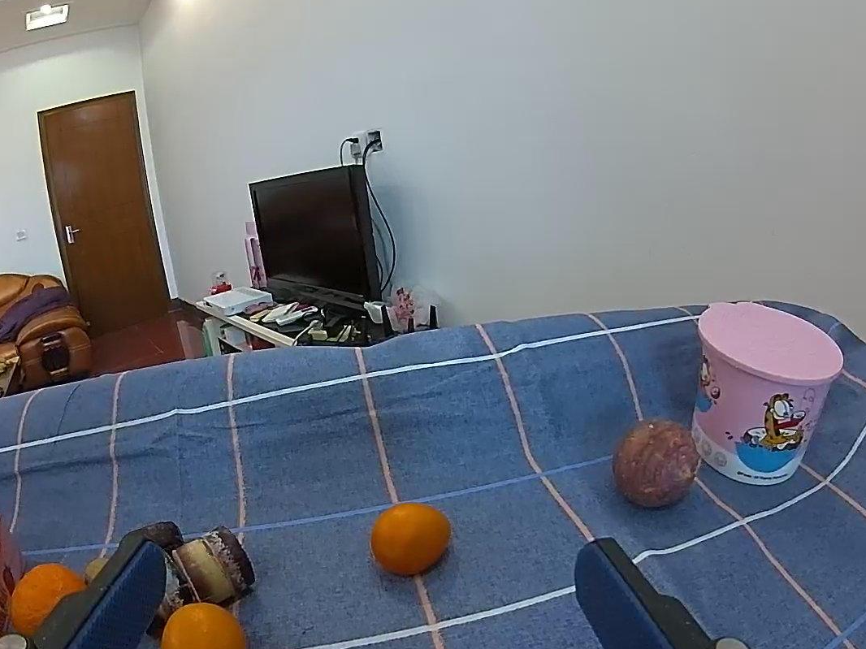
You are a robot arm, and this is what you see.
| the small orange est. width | 3.8 cm |
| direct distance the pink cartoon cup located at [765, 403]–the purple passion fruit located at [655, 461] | 7.8 cm |
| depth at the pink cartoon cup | 21.1 cm |
